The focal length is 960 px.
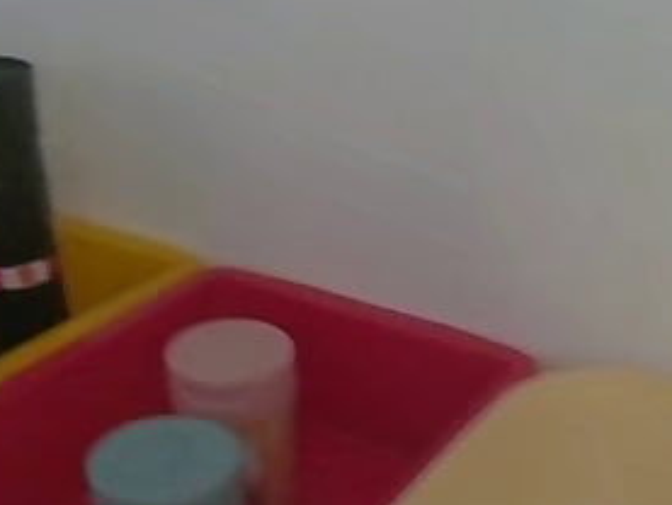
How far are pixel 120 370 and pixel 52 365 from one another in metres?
0.036

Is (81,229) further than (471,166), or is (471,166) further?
(81,229)

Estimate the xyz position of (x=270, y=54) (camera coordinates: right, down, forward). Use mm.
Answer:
(-27, -85, 438)

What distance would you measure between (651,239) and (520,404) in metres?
0.083

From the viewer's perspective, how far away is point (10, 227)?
452 mm

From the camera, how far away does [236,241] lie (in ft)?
1.599

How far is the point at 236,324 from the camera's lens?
404 millimetres

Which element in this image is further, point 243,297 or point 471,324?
point 243,297

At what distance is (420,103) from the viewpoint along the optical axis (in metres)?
0.404

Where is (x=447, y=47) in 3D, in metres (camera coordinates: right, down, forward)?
(0.045, -0.080, 0.388)

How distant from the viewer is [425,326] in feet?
1.414

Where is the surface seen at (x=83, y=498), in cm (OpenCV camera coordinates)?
(-10.9, 10.8, 42.3)

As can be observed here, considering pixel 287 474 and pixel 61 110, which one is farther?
pixel 61 110

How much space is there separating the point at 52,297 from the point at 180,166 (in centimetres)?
8.8

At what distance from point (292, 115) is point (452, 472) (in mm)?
189

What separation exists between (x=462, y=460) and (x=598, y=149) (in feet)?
0.429

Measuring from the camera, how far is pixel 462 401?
419 mm

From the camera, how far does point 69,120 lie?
0.521 metres

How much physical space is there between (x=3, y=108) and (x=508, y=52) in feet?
0.700

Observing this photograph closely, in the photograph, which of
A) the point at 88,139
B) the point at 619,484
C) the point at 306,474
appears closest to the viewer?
the point at 619,484

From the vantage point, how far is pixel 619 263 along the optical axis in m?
0.376

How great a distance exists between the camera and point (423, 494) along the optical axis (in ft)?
1.020

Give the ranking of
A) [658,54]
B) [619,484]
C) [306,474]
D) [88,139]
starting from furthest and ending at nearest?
[88,139] > [306,474] > [619,484] > [658,54]
